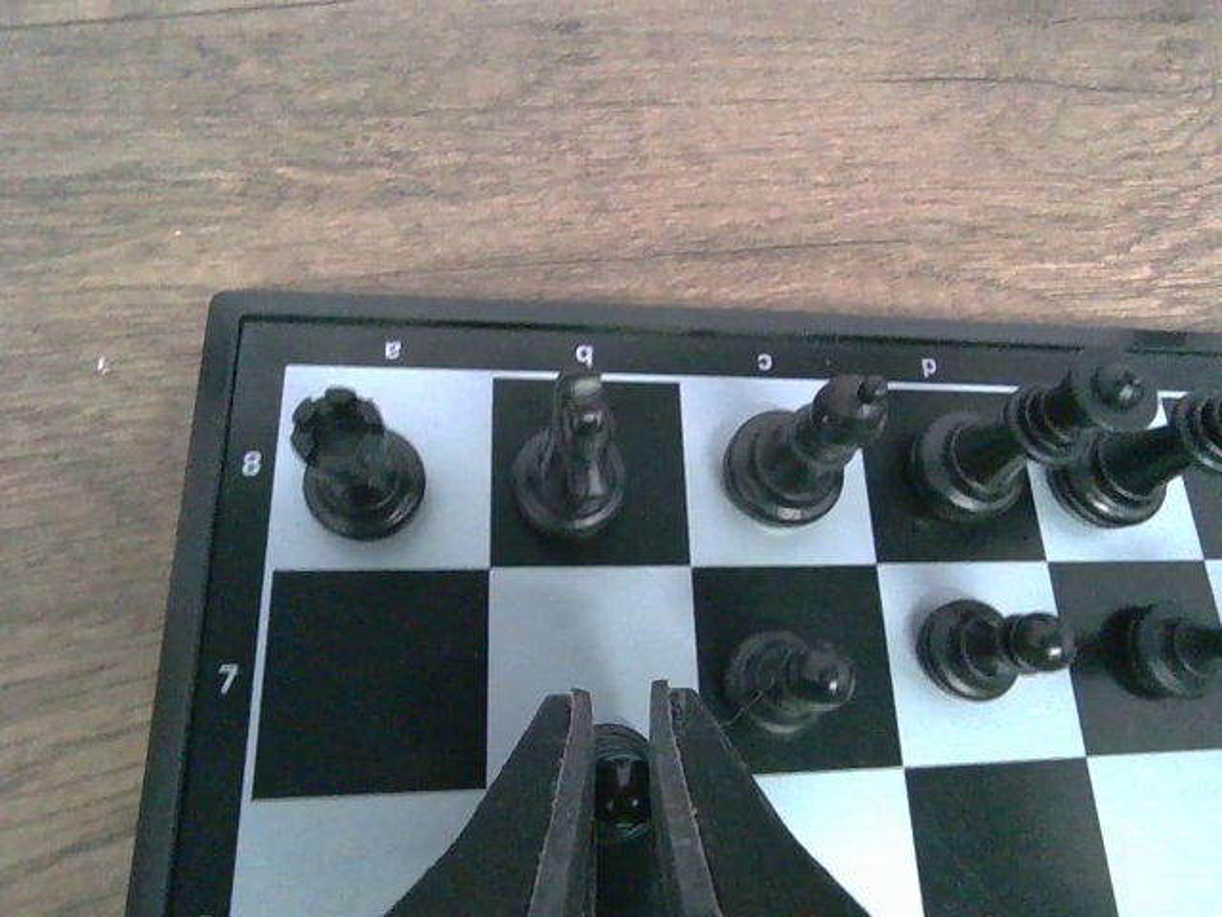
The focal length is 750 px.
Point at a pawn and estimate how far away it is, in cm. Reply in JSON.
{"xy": [974, 650], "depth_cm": 11.3}
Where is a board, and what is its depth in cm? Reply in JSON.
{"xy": [350, 686], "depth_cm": 10.7}
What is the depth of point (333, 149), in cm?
15.2
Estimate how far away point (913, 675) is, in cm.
11.9
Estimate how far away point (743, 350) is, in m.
0.132
